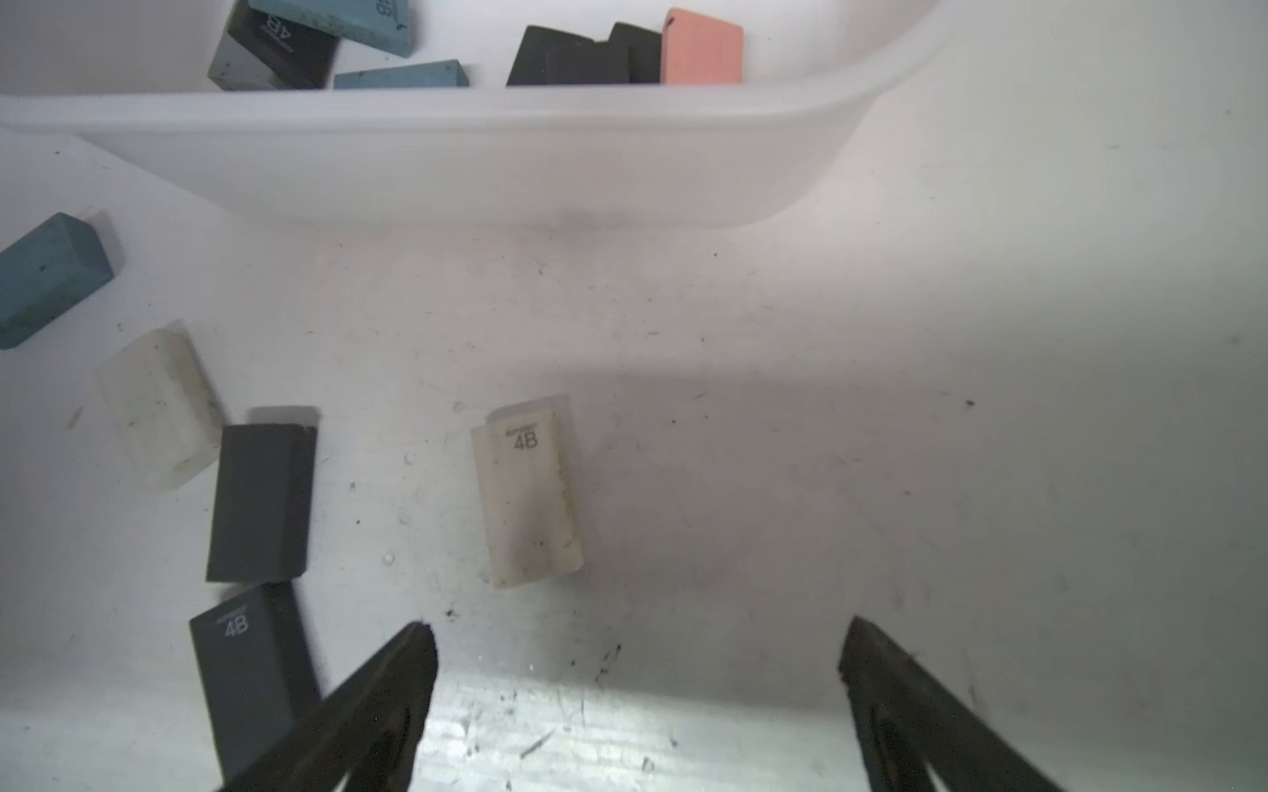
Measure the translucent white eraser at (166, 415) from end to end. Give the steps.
Physical size ≈ 4.6 cm
Endpoints: (134, 342), (193, 476)
Size in the image = √((193 - 134)² + (476 - 342)²) = 146 px
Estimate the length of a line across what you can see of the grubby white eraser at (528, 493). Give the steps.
Physical size ≈ 2.6 cm
Endpoints: (482, 501), (568, 487)
Size in the image = √((568 - 482)² + (501 - 487)²) = 87 px
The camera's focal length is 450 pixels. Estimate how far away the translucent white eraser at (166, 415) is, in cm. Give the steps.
Depth = focal length × physical size / size in the image = 450 × 4.6 / 146 = 14.2 cm
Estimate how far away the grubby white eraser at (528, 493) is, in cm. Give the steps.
Depth = focal length × physical size / size in the image = 450 × 2.6 / 87 = 13.4 cm
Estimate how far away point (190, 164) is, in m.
0.110
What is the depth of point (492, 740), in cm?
12.9
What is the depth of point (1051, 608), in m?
0.123
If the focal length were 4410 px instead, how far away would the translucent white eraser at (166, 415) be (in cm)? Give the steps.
Depth = focal length × physical size / size in the image = 4410 × 4.6 / 146 = 138.9 cm
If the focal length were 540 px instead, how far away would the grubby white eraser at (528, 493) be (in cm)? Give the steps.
Depth = focal length × physical size / size in the image = 540 × 2.6 / 87 = 16.1 cm
